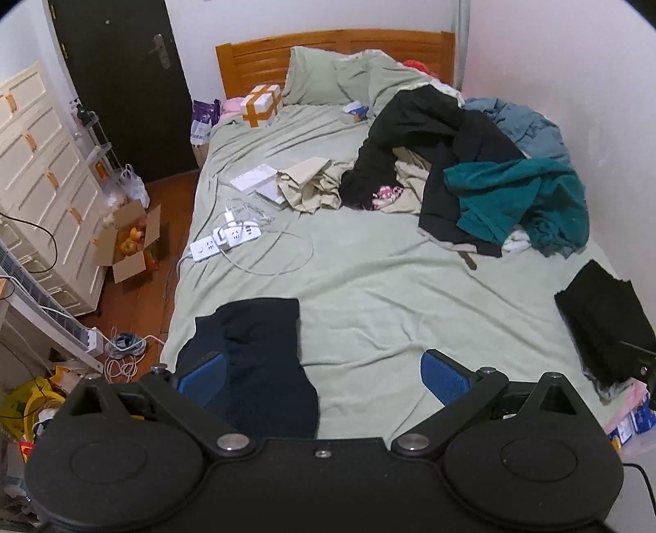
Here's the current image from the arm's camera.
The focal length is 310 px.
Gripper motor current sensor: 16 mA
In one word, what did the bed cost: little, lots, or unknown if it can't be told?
Unknown
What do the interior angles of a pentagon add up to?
The interior angles of a pentagon add up to 540 degrees.
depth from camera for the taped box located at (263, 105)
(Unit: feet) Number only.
4.1
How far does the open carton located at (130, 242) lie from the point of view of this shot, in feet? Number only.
4.9
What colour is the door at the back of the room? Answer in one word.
Black
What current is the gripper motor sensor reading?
16 mA
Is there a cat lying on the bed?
No, there isn't.
